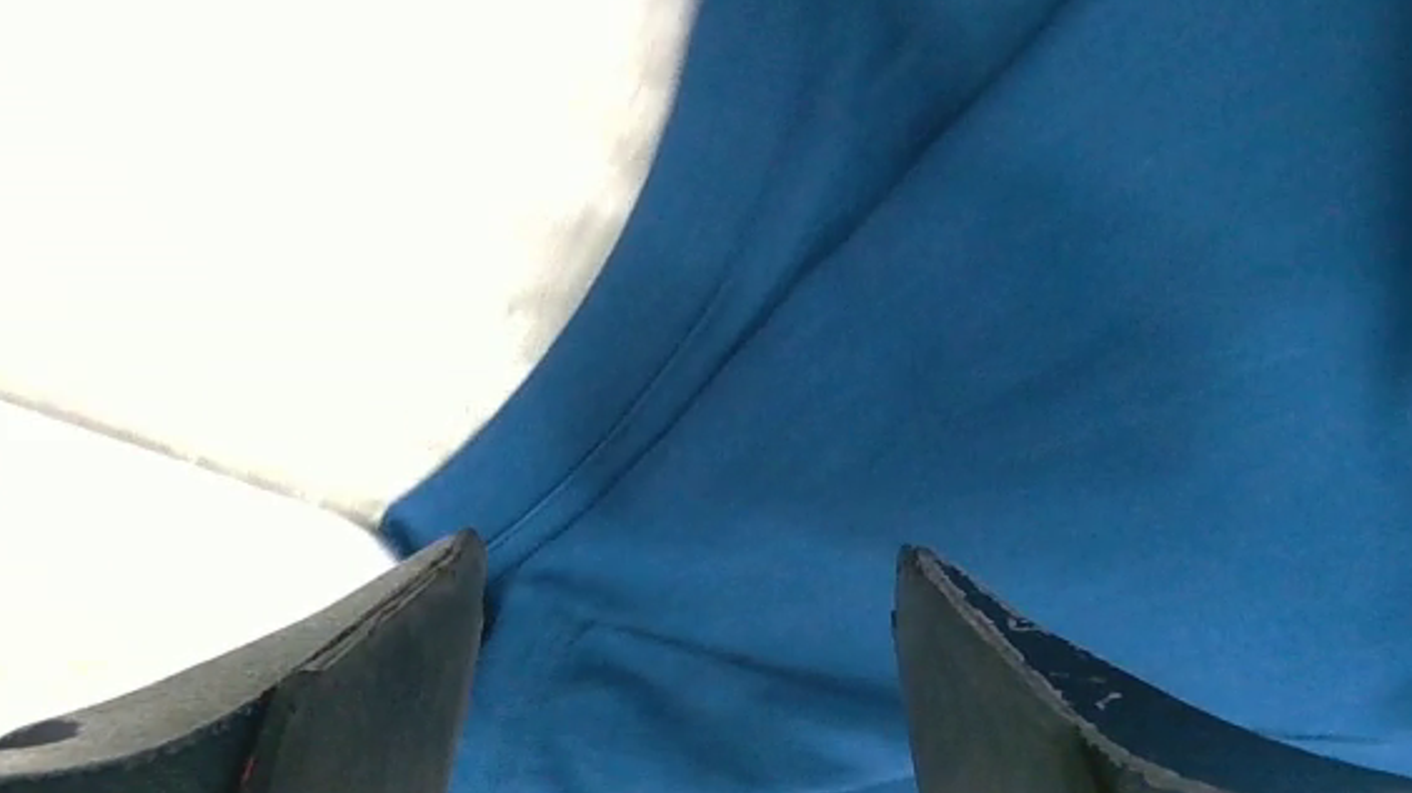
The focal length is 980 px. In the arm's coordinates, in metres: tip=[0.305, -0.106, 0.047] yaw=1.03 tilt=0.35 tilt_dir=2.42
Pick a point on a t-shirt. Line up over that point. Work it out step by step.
T-shirt: pixel (1057, 293)
Where the gripper would land: (683, 455)
Offset right in the image ≈ 0.061 m
Offset up in the image ≈ 0.032 m
Image right, in the arm's axes = (cos(yaw), sin(yaw)) = (cos(1.03), sin(1.03)) = (0.515, 0.857)
Image up, in the arm's axes = (-sin(yaw), cos(yaw)) = (-0.857, 0.515)
Move = offset right × image right + offset up × image up = 0.061 × (0.515, 0.857) + 0.032 × (-0.857, 0.515) = (0.004, 0.069) m
Goal = tip + move = (0.305, -0.106) + (0.004, 0.069) = (0.309, -0.037) m
Length of the move = √(0.004² + 0.069²) = 0.069 m
Already lined up (within 0.02 m)? 0.069 ≥ 0.02, so no
